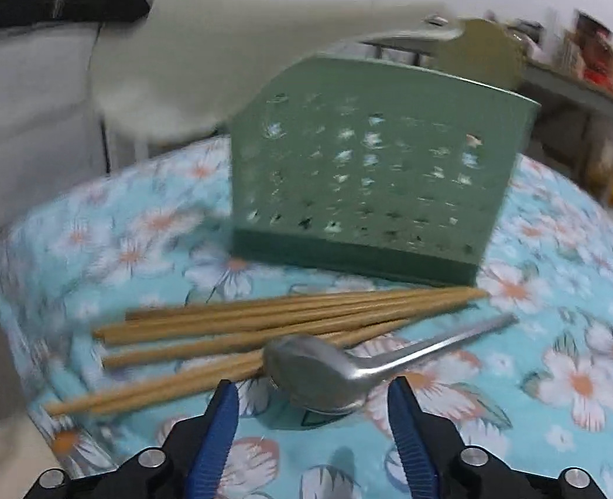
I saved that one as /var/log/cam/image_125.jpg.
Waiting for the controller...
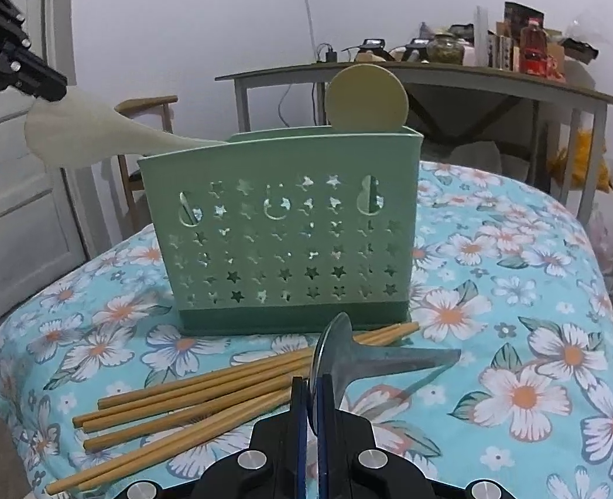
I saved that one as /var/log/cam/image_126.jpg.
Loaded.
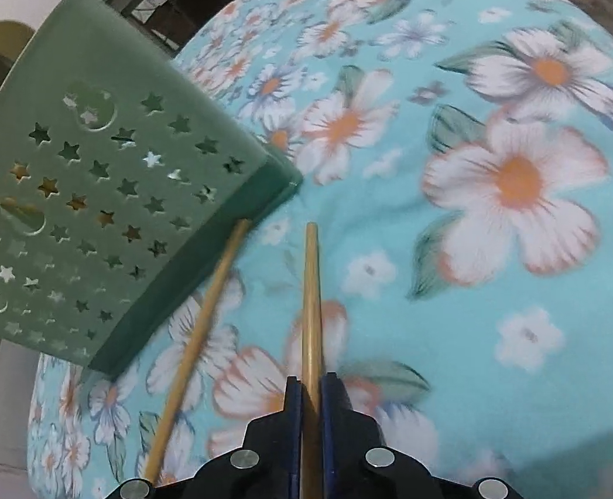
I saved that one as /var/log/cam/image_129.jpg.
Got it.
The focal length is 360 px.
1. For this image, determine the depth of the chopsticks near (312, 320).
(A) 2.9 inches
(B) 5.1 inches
(B) 5.1 inches
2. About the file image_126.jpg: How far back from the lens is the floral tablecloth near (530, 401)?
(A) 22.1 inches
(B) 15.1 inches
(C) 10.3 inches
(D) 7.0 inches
(D) 7.0 inches
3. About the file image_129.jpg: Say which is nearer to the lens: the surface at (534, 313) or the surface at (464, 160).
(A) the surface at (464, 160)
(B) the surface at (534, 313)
(B) the surface at (534, 313)
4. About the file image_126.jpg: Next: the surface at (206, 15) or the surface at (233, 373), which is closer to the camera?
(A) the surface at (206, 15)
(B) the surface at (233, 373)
(B) the surface at (233, 373)
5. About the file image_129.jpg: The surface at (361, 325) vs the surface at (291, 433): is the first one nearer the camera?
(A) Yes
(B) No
(B) No
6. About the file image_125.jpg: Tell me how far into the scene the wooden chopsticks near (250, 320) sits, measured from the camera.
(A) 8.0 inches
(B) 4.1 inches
(A) 8.0 inches
